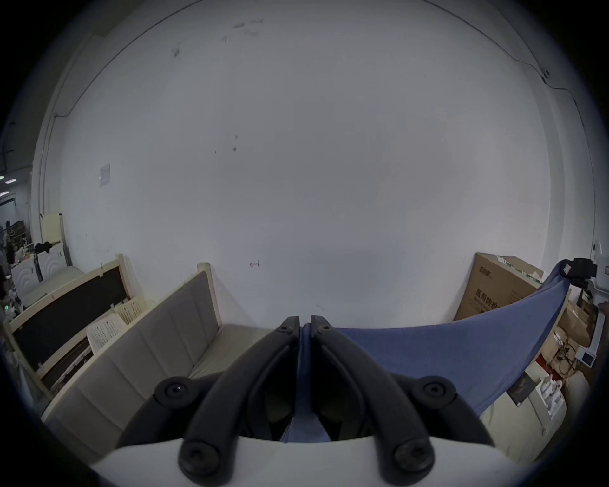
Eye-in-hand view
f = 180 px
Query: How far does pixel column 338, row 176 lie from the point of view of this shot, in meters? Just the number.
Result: 0.717
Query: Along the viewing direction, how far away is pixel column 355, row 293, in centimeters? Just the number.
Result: 85.5
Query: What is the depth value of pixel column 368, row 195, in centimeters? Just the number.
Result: 72.8
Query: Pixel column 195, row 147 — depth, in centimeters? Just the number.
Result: 71.4
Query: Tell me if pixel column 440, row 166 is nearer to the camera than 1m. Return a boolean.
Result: True
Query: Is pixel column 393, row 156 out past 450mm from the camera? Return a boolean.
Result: True
